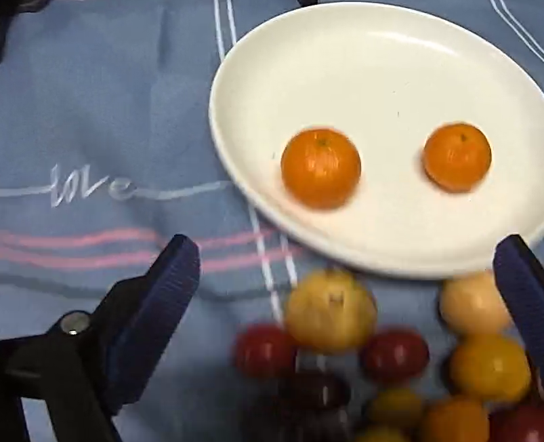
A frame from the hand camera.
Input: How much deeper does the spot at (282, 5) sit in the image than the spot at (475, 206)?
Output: 13.1 cm.
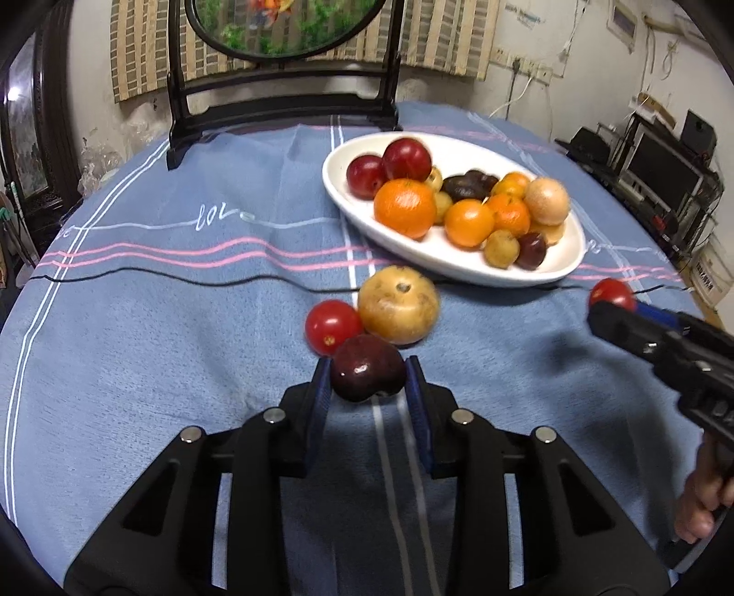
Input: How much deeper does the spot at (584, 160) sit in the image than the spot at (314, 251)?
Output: 64.3 cm.
